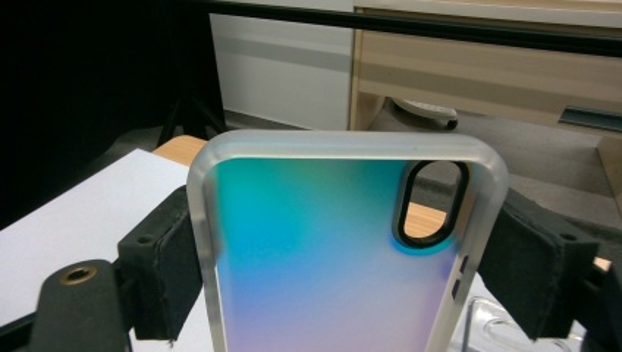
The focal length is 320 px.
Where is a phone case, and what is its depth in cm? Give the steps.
Location: (320, 282)
Edges: (197, 241), (486, 241)
Size in pixels = 486 − 197 = 289 px
Actual size ≈ 7.0 cm
Distance = focal length × actual size ÷ size in pixels = 320 × 7.0 ÷ 289 = 7.8 cm
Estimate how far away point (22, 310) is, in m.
0.335
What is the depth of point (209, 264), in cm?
7.7
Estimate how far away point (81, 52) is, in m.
1.180
